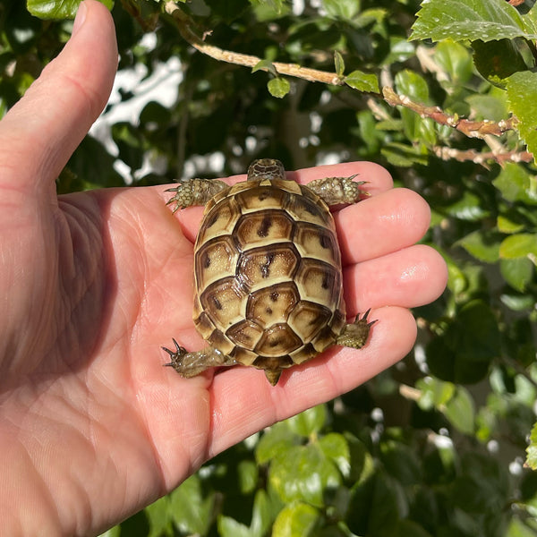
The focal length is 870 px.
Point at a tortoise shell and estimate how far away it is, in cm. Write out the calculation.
Position in the image: (268, 275)
Edge pixels: (261, 178), (274, 370)
Apparent size = sqrt((274 - 261)^2 + (370 - 178)^2) = 192 px
Actual size ≈ 7.3 cm
Depth = focal length * actual size / apparent size = 870 * 7.3 / 192 = 33.1 cm
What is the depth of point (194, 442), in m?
0.331
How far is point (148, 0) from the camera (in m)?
0.308
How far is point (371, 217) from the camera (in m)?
0.362
